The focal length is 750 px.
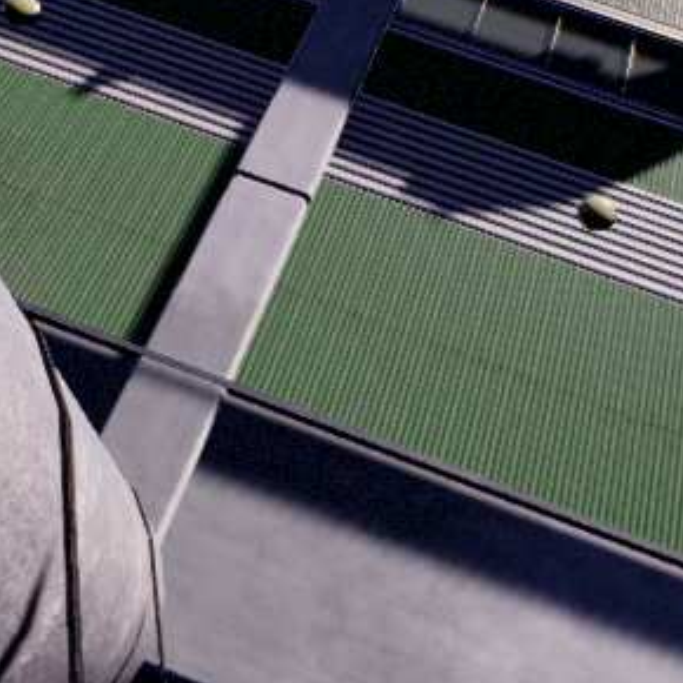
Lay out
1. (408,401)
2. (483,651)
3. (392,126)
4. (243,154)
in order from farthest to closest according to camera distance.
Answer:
(392,126) → (243,154) → (408,401) → (483,651)

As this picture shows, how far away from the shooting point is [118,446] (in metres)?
7.59

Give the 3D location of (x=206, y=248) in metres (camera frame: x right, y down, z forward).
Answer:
(-1.54, -1.09, 8.47)

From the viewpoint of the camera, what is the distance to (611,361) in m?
8.84

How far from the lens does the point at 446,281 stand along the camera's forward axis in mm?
8942

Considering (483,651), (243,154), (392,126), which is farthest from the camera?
(392,126)

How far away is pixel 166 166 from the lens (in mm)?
9031

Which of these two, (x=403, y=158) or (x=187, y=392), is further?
(x=403, y=158)

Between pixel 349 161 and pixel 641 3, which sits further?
pixel 641 3

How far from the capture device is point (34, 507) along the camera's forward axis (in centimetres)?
226

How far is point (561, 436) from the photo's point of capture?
27.7 feet

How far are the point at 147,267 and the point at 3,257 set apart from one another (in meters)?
1.59

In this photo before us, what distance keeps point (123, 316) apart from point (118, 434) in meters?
1.37

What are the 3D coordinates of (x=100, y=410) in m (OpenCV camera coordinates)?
(-2.49, 0.67, 7.90)

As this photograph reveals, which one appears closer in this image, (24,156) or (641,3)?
(24,156)

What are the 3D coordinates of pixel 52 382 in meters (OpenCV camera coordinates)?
(-1.01, 0.13, 2.65)

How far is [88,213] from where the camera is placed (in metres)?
8.68

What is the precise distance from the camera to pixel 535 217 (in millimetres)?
9433

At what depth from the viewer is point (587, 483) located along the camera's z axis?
8.29 m

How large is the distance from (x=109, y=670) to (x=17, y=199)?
19.0 feet

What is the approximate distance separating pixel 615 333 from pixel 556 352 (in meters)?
0.80

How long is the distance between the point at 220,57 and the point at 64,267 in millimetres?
3594

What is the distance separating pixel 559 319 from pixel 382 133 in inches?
128
